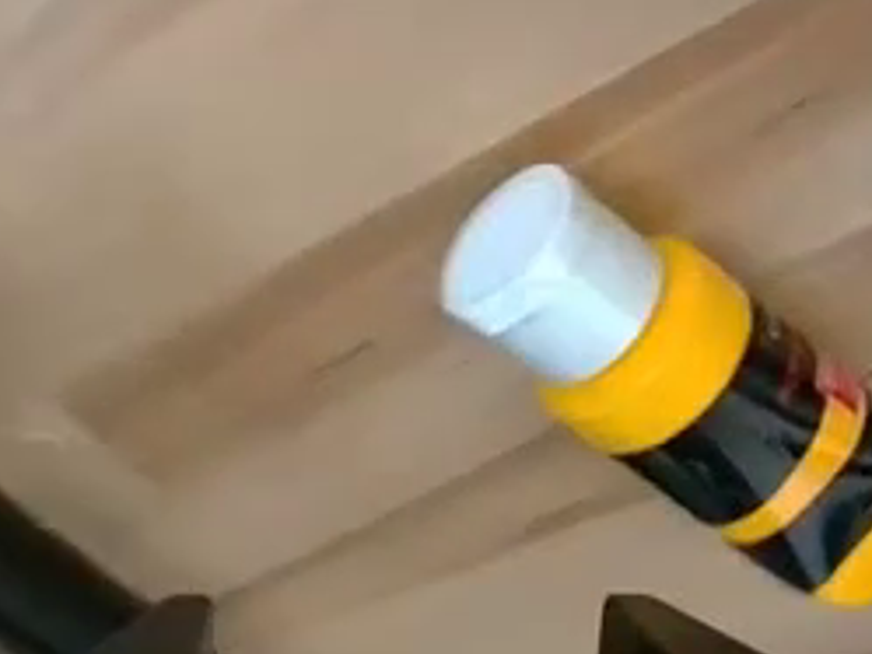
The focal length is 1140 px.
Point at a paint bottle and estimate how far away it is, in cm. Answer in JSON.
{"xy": [705, 396], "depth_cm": 17.3}
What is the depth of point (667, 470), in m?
0.182
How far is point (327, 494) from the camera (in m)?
0.238
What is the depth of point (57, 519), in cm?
24.9
